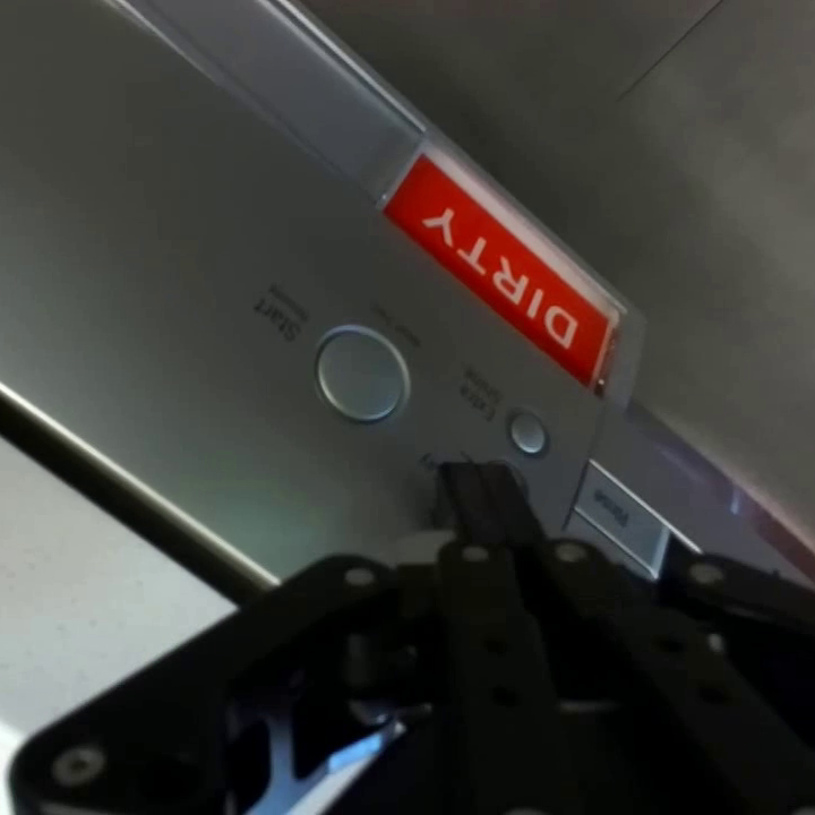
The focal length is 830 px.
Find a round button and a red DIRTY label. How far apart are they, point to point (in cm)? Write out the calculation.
Round button: at (357, 363), depth ≈ 18.0 cm
Red DIRTY label: at (432, 207), depth ≈ 22.4 cm
Gap in the image plane ≈ 5.0 cm
Depth gap = 22.4 − 18.0 = 4.4 cm
Total distance = √(gap in the image plane² + depth gap²) = √(5.0² + 4.4²) = 6.7 cm
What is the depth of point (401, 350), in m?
0.186
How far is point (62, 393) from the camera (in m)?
0.152
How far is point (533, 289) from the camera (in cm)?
23.4
